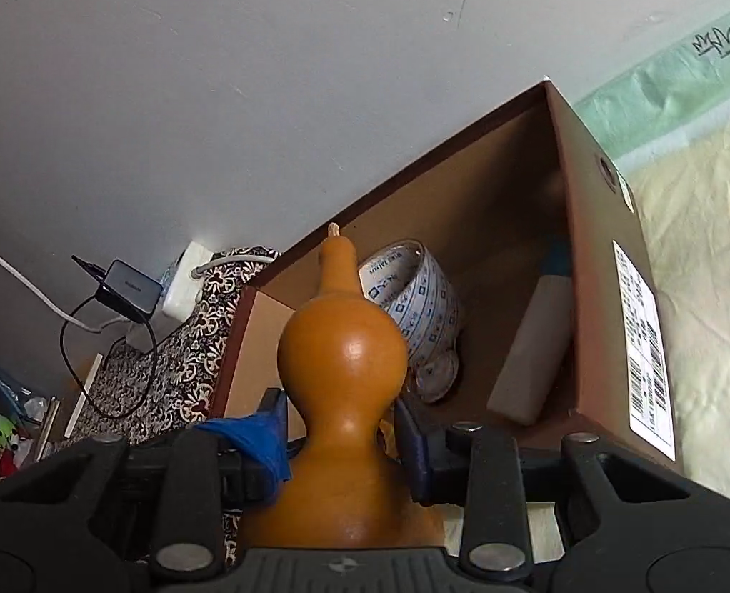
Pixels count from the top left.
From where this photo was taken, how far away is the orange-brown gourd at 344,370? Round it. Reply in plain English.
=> 5 in, roughly.
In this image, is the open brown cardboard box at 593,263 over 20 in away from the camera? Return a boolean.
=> false
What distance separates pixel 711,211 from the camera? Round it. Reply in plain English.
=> Around 11 in.
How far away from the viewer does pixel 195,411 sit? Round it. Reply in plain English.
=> The camera is 18 in from pixel 195,411.
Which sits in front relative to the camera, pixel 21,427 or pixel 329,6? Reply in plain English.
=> Pixel 329,6, it seems.
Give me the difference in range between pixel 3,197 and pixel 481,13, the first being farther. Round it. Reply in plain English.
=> Approximately 11 in.
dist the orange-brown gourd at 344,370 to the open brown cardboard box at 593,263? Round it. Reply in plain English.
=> Roughly 5 in.
